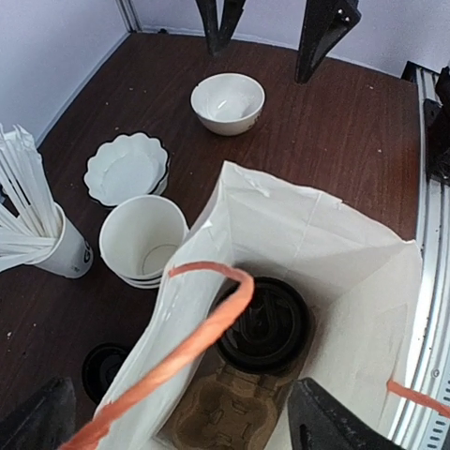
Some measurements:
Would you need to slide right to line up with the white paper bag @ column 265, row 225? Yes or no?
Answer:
yes
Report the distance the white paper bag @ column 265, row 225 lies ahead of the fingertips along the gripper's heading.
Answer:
~125 mm
